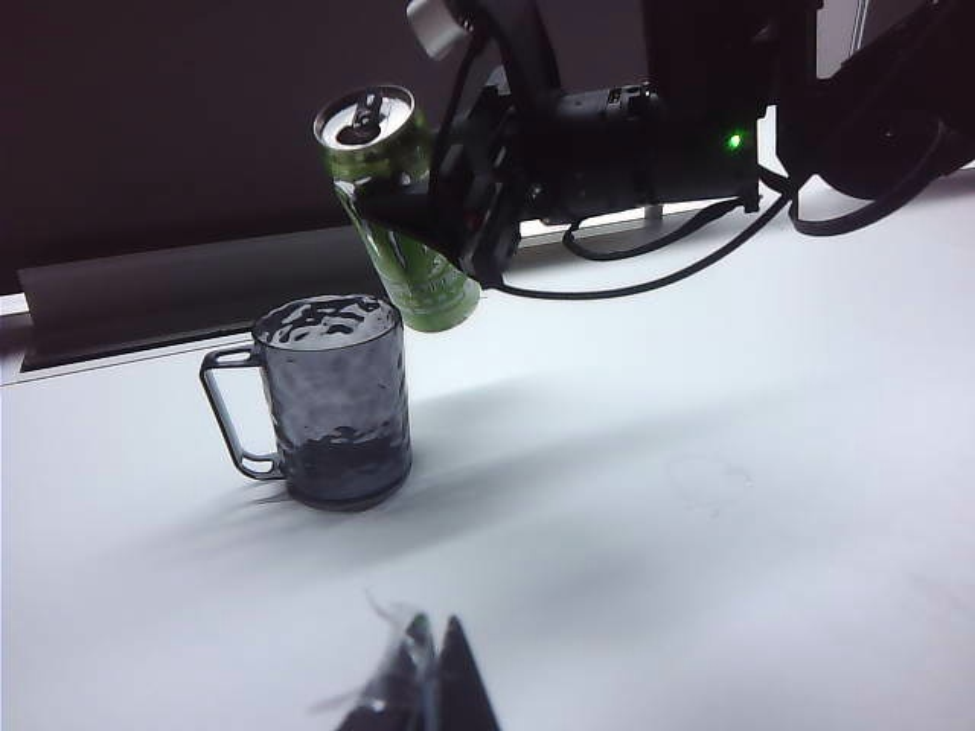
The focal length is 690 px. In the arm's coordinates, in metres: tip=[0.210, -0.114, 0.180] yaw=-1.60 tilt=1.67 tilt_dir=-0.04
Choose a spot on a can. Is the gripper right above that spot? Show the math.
Can: at (374, 136)
Where the gripper would land: below the image
Gap right in the image: about -0.052 m
Gap up in the image: about 0.289 m
Image right, in the arm's axes = (cos(yaw), sin(yaw)) = (cos(-1.60), sin(-1.60)) = (-0.029, -1.000)
Image up, in the arm's axes = (-sin(yaw), cos(yaw)) = (1.000, -0.029)
Move = gap right * image right + gap up * image up = -0.052 * (-0.029, -1.000) + 0.289 * (1.000, -0.029) = (0.291, 0.044) m
Goal = tip + move = (0.210, -0.114) + (0.291, 0.044) = (0.501, -0.070) m
Distance to move = sqrt(0.291^2 + 0.044^2) = 0.294 m
Lined up (within 0.02 m)? 0.294 >= 0.02, so no
